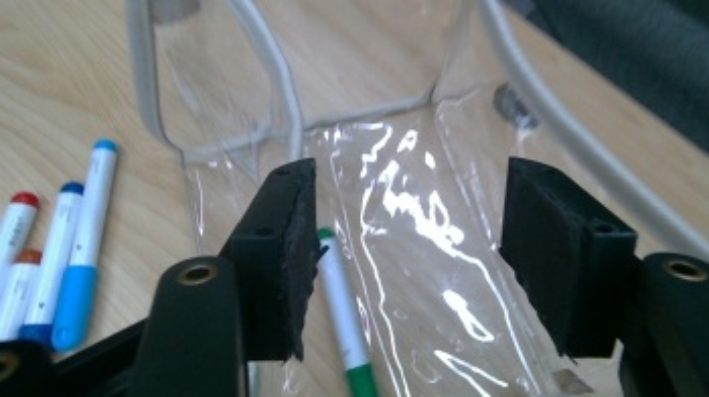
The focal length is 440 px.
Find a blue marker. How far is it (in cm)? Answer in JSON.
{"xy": [75, 302], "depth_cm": 25.4}
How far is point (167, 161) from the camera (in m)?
0.315
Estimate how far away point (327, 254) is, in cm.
29.0
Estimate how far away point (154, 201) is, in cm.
30.1
